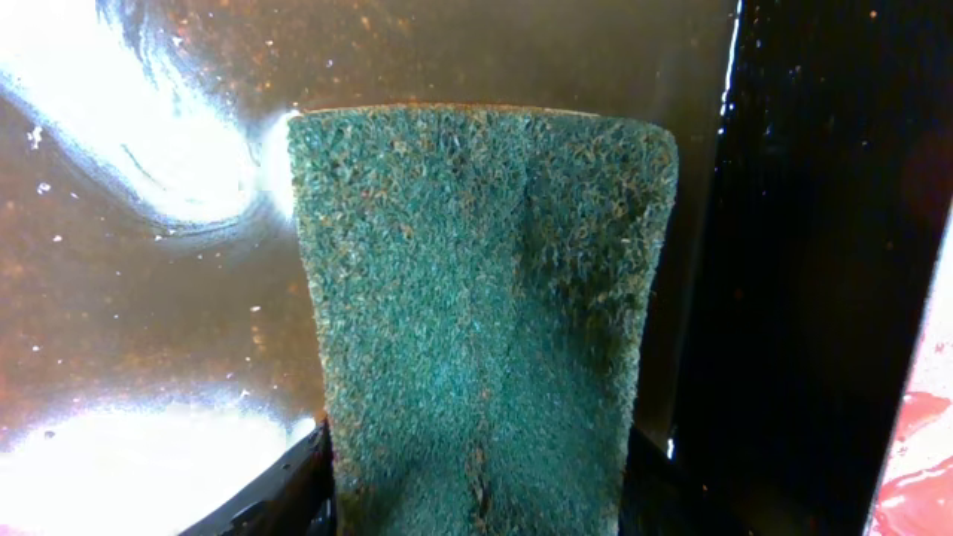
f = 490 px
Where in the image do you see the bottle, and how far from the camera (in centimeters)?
No bottle visible
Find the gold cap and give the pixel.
Not in the image
